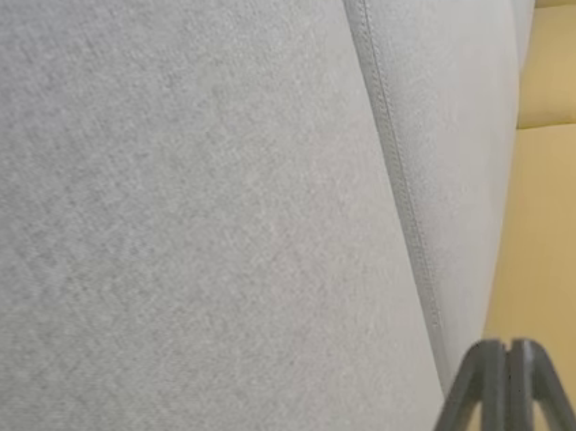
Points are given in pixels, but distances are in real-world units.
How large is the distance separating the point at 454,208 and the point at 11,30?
23.50 inches

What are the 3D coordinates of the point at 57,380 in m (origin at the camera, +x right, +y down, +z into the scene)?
(-0.055, 0.042, 0.185)

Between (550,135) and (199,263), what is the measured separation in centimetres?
148.7

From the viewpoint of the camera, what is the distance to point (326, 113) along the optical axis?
1.173ft

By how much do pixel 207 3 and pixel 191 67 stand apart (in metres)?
0.03

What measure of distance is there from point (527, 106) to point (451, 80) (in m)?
1.12

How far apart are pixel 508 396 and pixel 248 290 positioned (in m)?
0.18

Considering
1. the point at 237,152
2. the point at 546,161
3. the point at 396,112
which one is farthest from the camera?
the point at 546,161

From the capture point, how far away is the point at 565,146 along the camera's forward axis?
148.5 centimetres

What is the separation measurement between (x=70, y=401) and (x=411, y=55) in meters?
0.53

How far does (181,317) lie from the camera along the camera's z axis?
22.7 centimetres

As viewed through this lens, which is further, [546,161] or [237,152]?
[546,161]

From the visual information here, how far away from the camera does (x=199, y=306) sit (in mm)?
236

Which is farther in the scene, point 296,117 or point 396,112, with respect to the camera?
point 396,112

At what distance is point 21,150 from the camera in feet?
0.61

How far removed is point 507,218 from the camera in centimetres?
126.3

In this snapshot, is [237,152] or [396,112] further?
[396,112]

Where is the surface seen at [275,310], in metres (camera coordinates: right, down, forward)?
(-0.005, 0.038, 0.277)

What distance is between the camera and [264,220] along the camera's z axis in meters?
0.28

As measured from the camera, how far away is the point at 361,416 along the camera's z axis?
337 mm

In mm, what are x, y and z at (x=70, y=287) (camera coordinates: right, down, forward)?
(-53, 19, 192)

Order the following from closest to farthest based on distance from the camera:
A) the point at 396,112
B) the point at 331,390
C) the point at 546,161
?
the point at 331,390, the point at 396,112, the point at 546,161

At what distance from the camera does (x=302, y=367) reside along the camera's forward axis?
0.29m
